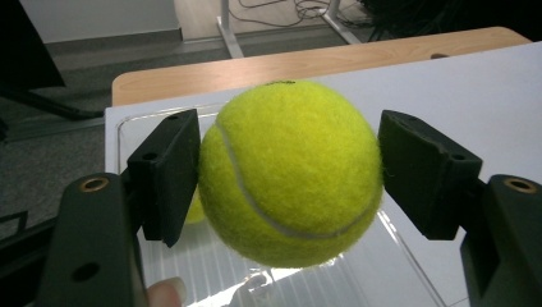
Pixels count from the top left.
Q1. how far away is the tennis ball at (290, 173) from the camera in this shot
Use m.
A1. about 0.067 m

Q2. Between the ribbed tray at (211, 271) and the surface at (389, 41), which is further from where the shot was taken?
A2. the surface at (389, 41)

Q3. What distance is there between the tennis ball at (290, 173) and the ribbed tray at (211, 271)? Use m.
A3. about 0.177 m

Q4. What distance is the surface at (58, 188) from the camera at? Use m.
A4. about 1.016 m

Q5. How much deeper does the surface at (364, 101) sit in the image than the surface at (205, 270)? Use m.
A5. about 0.158 m

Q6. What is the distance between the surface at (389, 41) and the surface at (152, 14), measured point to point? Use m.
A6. about 1.505 m

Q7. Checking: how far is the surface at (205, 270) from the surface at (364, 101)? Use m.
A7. about 0.285 m

